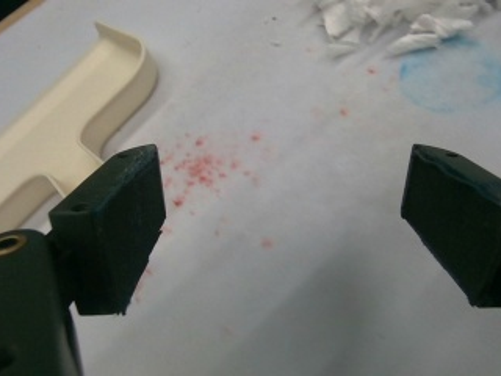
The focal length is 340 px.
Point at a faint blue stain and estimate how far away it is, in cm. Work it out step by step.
Location: (453, 79)
Edges: (404, 95), (497, 61)
Span in pixels = √((497 - 404)² + (95 - 61)²) = 99 px
Actual span ≈ 4.4 cm
Depth = focal length · actual span / span in pixels = 340 · 4.4 / 99 = 15.1 cm
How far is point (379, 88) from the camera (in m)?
0.17
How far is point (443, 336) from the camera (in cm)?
11.1
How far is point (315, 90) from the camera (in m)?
0.18
